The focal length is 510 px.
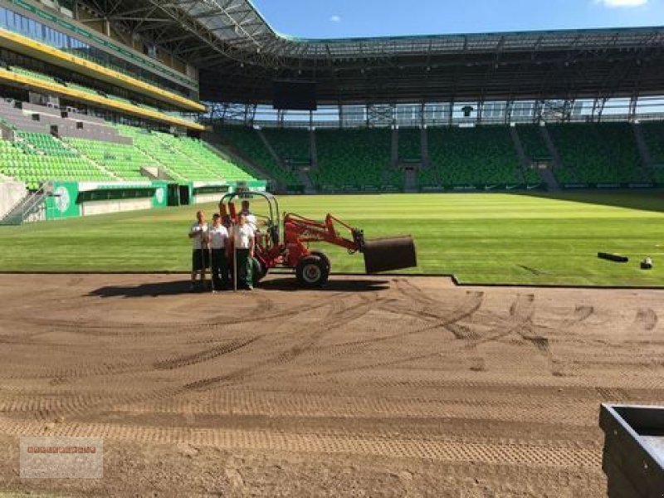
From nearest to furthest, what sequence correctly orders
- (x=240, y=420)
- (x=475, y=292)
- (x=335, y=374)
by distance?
(x=240, y=420) < (x=335, y=374) < (x=475, y=292)

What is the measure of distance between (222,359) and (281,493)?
3.07 m

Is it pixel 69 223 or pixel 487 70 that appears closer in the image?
pixel 69 223

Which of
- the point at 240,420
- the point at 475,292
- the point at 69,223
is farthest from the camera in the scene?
the point at 69,223

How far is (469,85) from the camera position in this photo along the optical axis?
7262 centimetres

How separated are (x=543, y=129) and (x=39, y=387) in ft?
268

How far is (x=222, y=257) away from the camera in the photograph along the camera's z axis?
10.9 meters

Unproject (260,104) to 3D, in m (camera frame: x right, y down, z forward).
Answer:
(-11.10, -22.26, 78.31)

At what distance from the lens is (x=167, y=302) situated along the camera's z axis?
979cm

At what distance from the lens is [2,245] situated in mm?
17516

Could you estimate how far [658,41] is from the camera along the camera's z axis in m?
58.1

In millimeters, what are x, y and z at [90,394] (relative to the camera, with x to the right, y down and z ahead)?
(-2659, 1601, 5566)

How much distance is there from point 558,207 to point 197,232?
2853cm

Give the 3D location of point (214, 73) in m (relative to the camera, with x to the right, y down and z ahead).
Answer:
(-16.14, -24.13, 69.62)

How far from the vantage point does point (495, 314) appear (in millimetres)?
8703

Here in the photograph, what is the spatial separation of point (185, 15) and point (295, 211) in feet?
92.6

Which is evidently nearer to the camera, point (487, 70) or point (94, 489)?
point (94, 489)

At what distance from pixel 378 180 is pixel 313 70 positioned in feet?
56.4

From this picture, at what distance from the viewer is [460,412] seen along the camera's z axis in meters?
5.09

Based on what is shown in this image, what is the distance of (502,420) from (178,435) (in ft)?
10.1

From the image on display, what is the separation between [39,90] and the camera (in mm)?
40094

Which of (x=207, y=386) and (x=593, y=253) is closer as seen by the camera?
(x=207, y=386)

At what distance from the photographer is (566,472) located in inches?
157
